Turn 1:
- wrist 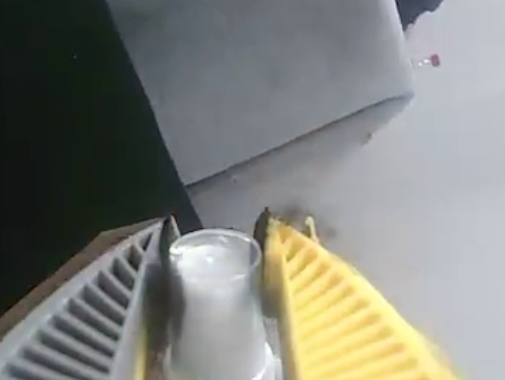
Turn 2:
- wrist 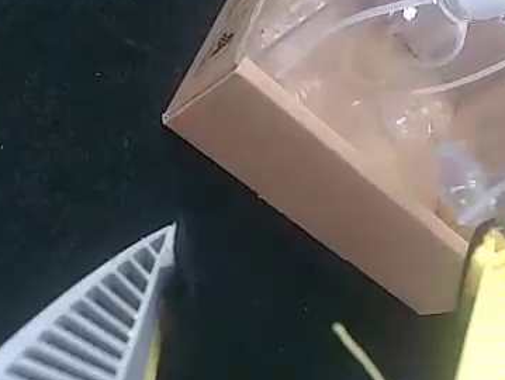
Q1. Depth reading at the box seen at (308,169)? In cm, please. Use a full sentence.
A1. The image puts the box seen at (308,169) at a depth of 23.4 centimeters.

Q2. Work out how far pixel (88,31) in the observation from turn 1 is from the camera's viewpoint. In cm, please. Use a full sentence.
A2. The range from the camera to pixel (88,31) in the observation from turn 1 is 45.9 centimeters.

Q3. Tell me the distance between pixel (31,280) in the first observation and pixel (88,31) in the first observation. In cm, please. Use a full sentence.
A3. distance from pixel (31,280) in the first observation to pixel (88,31) in the first observation is roughly 19.8 centimeters

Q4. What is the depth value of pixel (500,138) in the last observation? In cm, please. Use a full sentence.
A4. Pixel (500,138) in the last observation is at a depth of 33.8 centimeters.

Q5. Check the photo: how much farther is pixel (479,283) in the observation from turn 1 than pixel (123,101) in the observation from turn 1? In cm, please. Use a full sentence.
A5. Behind pixel (123,101) in the observation from turn 1, at a greater camera distance, sits pixel (479,283) in the observation from turn 1, by 86.7 centimeters.

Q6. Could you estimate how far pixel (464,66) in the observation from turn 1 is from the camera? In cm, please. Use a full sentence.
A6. The camera's distance to pixel (464,66) in the observation from turn 1 comes out to 163.4 centimeters.

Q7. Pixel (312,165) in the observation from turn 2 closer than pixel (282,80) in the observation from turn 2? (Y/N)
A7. Y

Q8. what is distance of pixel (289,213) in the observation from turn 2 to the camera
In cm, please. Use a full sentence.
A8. Seen from the camera, pixel (289,213) in the observation from turn 2 lies at a depth of 26.4 centimeters.

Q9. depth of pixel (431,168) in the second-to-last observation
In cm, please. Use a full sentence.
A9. As far as I can tell, pixel (431,168) in the second-to-last observation is 162.3 centimeters from the camera.

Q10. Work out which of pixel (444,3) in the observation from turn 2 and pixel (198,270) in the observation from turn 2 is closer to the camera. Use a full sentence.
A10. In the comparison between pixel (444,3) in the observation from turn 2 and pixel (198,270) in the observation from turn 2, the closer to the camera is pixel (444,3) in the observation from turn 2.

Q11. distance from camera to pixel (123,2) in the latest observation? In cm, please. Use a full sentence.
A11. Along the camera's viewing axis, pixel (123,2) in the latest observation is 25.4 centimeters out.

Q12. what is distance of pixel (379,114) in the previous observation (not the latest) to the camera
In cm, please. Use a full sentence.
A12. The distance between the lens and pixel (379,114) in the previous observation (not the latest) is 65.5 centimeters.

